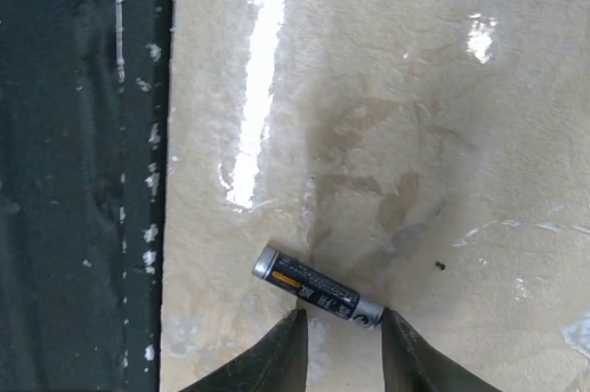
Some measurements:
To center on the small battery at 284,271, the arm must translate left.
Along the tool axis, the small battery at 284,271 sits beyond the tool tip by 0.2 inches.
